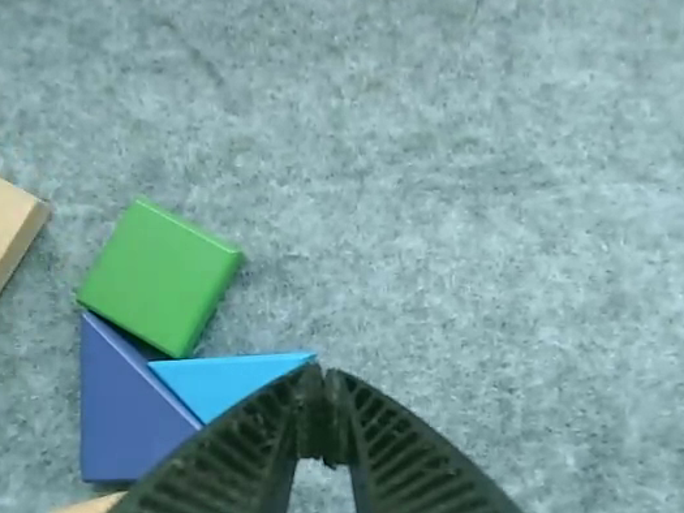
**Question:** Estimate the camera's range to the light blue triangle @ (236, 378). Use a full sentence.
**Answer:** Seen from the camera, the light blue triangle @ (236, 378) lies at a depth of 16.0 cm.

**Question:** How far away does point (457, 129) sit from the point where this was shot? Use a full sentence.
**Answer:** From where the picture was taken, point (457, 129) is about 17.9 cm away.

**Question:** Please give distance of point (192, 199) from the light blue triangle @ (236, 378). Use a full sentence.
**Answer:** Taking depth into account, point (192, 199) and the light blue triangle @ (236, 378) are 5.7 cm apart.

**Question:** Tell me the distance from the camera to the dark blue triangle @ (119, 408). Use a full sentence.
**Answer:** The distance from the camera to the dark blue triangle @ (119, 408) comes out to 16.2 cm.

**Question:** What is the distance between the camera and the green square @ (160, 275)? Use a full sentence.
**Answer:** The z-distance from the camera to the green square @ (160, 275) is 16.8 cm.

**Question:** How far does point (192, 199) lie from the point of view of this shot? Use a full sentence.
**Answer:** From the viewpoint of this photo, point (192, 199) is 18.0 cm away.

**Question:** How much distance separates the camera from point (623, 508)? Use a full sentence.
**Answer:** The photo places point (623, 508) at a depth of 15.8 cm.

